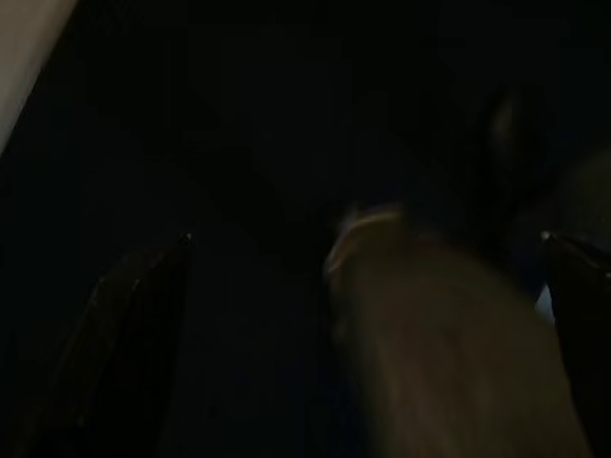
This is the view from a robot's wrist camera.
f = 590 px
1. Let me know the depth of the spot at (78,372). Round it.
The range from the camera to the spot at (78,372) is 3in.
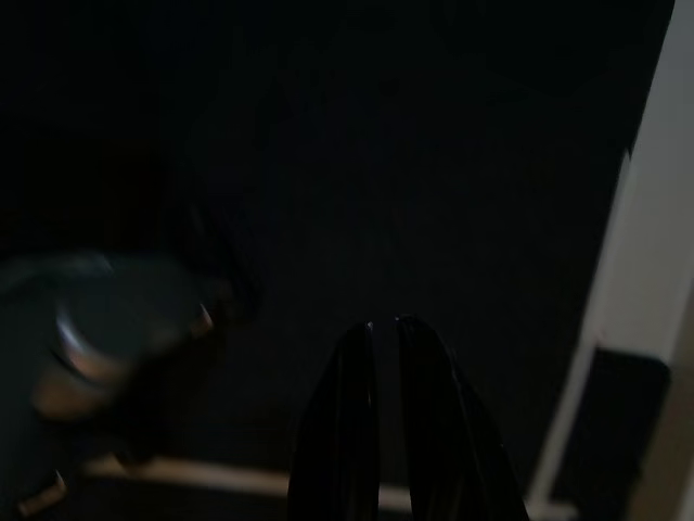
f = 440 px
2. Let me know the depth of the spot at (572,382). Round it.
The range from the camera to the spot at (572,382) is 25in.
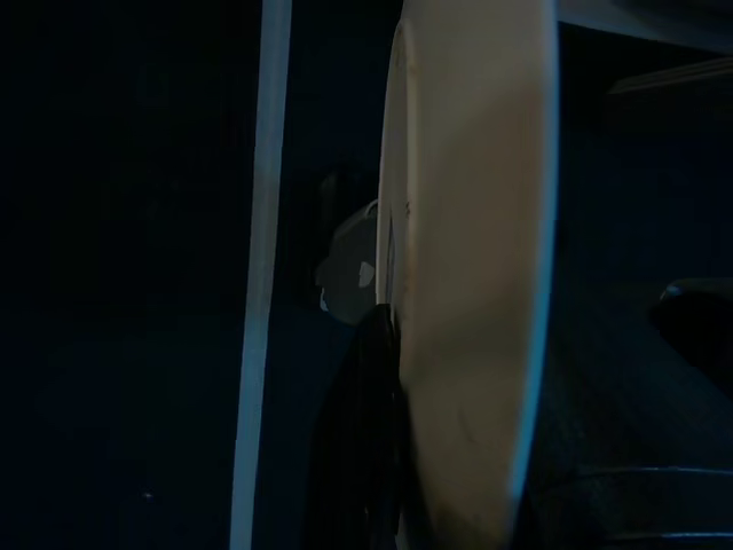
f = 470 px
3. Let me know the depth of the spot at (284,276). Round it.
The range from the camera to the spot at (284,276) is 26in.
